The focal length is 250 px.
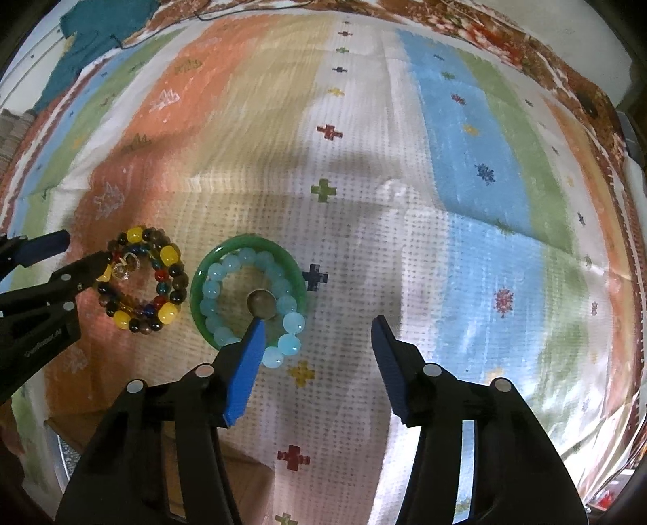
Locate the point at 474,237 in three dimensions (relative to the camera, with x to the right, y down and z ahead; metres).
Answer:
(0.106, -0.019, 0.151)

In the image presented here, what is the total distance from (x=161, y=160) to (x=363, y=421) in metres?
0.241

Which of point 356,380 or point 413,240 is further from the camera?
point 413,240

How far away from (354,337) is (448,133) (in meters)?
0.196

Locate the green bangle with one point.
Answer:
(202, 283)

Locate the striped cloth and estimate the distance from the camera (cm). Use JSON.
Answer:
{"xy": [465, 170], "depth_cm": 17.4}

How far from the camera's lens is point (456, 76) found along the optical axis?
0.226 m

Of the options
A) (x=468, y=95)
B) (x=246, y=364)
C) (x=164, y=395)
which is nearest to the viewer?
(x=164, y=395)

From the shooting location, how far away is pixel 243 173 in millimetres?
154

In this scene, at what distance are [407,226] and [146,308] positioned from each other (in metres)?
0.180

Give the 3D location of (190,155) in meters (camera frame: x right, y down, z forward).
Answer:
(-0.105, -0.086, 0.164)

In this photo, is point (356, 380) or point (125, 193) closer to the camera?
point (356, 380)

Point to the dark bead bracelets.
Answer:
(178,283)

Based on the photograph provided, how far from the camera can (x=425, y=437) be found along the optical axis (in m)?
0.049

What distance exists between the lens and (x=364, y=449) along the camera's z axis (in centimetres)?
11.5

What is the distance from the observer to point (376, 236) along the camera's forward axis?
15.0 centimetres

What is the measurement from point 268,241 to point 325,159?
0.232 feet

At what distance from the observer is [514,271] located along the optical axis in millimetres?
151

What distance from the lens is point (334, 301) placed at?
0.141m

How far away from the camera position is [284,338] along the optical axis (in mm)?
122
